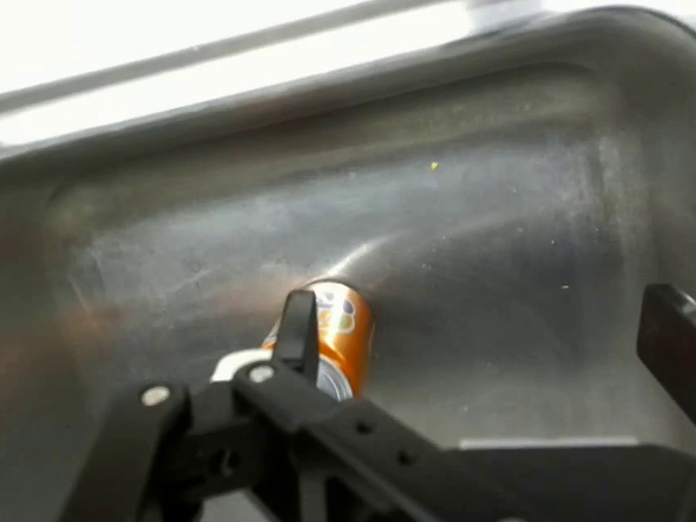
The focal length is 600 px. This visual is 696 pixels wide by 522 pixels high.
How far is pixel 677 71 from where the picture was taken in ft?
0.733

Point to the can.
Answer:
(350,336)

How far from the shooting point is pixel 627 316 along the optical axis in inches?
13.48

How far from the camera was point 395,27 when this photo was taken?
0.648ft

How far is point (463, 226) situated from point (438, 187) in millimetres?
27

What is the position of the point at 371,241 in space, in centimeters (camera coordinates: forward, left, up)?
(35.0, -1.4, 1.1)

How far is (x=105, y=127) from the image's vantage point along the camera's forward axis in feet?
0.746

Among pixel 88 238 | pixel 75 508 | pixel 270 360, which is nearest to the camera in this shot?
pixel 75 508

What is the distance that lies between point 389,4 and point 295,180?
0.161m

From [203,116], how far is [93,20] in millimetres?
48

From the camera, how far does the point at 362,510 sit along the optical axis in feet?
0.290

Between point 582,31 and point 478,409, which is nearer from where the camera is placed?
point 582,31

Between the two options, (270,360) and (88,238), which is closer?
(270,360)

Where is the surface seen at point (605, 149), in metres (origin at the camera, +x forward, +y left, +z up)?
(0.305, -0.132, 0.057)

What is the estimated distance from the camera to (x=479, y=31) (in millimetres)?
196

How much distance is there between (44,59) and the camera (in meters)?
0.215

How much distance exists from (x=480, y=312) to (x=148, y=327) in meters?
0.199

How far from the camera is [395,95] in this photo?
31.0 centimetres
